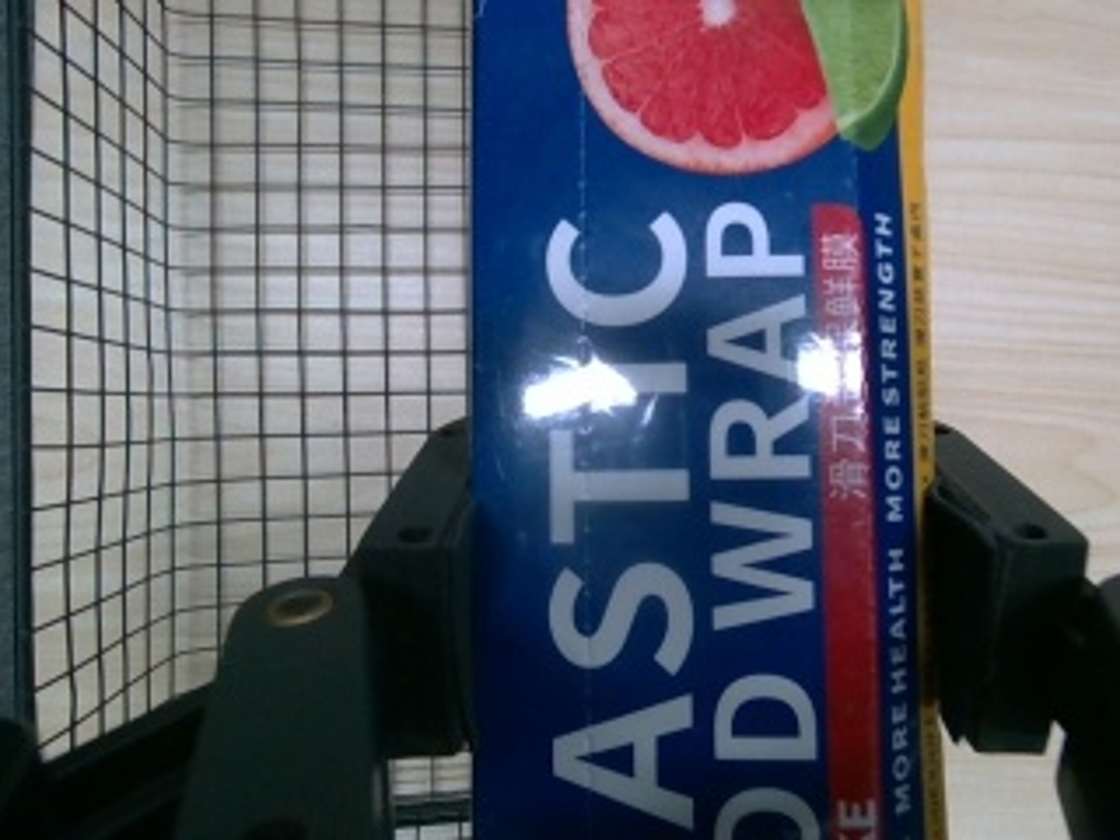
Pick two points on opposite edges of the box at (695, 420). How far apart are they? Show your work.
Actual span ≈ 4.7 cm
Endpoints: (470, 420), (911, 420)
Span in the image = 911 - 470 = 441 px
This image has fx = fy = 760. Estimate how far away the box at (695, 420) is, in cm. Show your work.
Distance = focal length · actual span / span in the image = 760 · 4.7 / 441 = 8.1 cm
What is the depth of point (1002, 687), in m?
0.074
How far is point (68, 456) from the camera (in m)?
0.229
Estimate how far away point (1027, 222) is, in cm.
27.7
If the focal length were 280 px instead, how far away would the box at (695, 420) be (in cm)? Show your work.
Distance = focal length · actual span / span in the image = 280 · 4.7 / 441 = 3.0 cm
